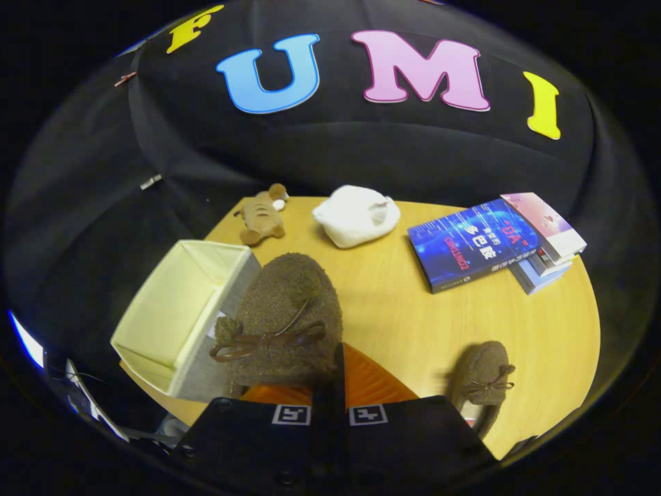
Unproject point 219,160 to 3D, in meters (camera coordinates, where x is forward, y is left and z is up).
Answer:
(0.755, 0.438, 0.398)

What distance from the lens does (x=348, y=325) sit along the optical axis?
14.88 inches

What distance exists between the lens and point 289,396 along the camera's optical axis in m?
0.077

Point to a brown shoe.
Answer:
(284, 320)

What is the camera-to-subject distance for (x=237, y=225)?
696 mm

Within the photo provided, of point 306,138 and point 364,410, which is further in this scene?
point 306,138

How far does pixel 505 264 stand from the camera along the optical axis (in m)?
0.338

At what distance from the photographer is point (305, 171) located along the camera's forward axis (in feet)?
2.359

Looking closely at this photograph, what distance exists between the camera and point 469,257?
1.215ft

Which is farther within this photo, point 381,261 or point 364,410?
point 381,261

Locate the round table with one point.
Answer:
(396, 317)

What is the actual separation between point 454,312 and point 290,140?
692mm

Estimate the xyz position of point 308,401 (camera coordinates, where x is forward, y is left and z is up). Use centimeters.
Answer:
(7.3, 0.9, -7.3)

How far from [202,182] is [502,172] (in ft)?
3.703

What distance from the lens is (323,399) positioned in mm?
74

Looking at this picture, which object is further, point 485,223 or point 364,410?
point 485,223

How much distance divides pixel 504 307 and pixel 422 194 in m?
0.473

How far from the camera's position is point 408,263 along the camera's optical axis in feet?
1.506

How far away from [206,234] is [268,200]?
527 mm
